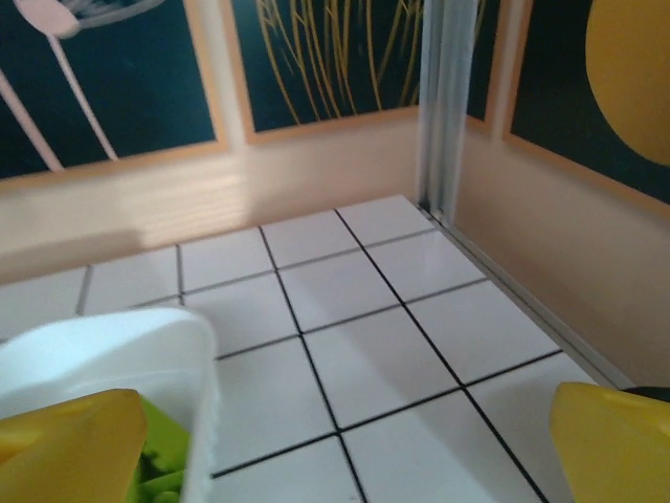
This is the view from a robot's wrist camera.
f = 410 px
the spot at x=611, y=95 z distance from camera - 0.32 m
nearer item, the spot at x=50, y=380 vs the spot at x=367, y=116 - the spot at x=50, y=380
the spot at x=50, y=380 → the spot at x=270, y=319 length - 0.18 m
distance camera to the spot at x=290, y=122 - 0.48 m
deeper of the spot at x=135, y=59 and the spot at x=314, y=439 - the spot at x=135, y=59
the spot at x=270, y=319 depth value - 0.38 m
